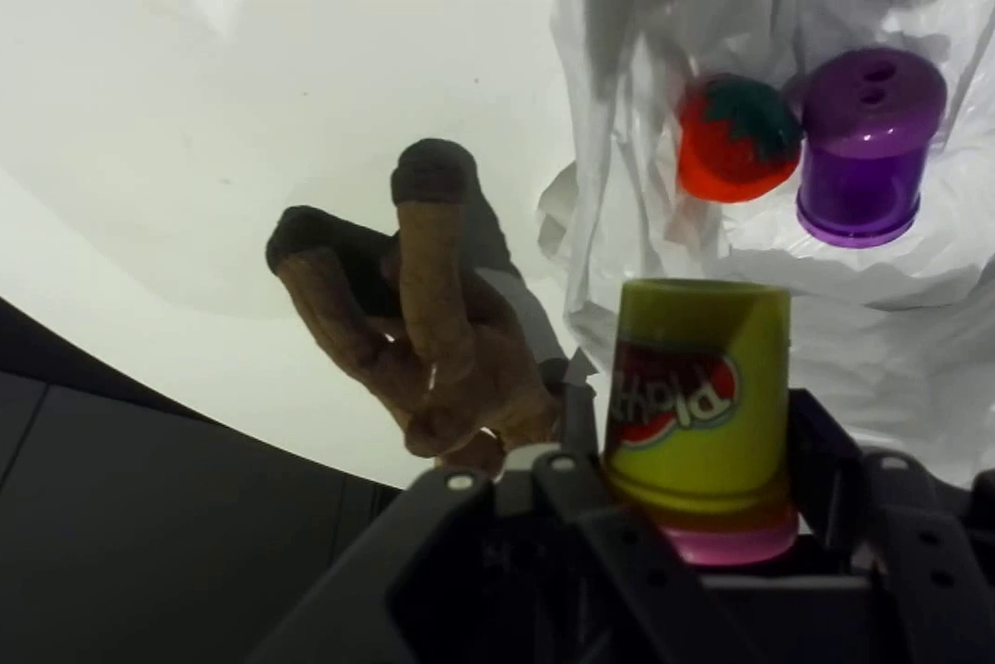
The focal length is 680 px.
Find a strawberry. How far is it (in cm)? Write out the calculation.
Location: (740, 142)
Opposite edges: (738, 202), (740, 77)
Apparent size = sqrt((740 - 738)**2 + (202 - 77)**2) = 125 px
Real size ~ 4.5 cm
Depth = focal length * real size / apparent size = 680 * 4.5 / 125 = 24.5 cm
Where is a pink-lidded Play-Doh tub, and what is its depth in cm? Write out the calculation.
Location: (700, 407)
Opposite edges: (606, 426), (788, 418)
Apparent size = sqrt((788 - 606)**2 + (426 - 418)**2) = 182 px
Real size ~ 3.8 cm
Depth = focal length * real size / apparent size = 680 * 3.8 / 182 = 14.2 cm
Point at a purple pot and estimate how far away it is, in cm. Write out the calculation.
Location: (861, 188)
Opposite edges: (867, 247), (875, 47)
Apparent size = sqrt((875 - 867)**2 + (247 - 47)**2) = 200 px
Real size ~ 7.4 cm
Depth = focal length * real size / apparent size = 680 * 7.4 / 200 = 25.2 cm
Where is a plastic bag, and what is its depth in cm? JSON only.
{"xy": [967, 387], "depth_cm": 29.9}
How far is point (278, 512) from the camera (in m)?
2.15
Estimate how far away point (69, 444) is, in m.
1.97
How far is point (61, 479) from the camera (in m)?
1.91
